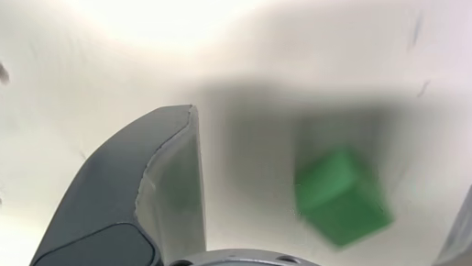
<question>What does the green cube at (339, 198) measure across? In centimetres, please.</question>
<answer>around 5.1cm</answer>
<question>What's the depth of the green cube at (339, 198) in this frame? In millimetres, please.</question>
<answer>around 200mm</answer>
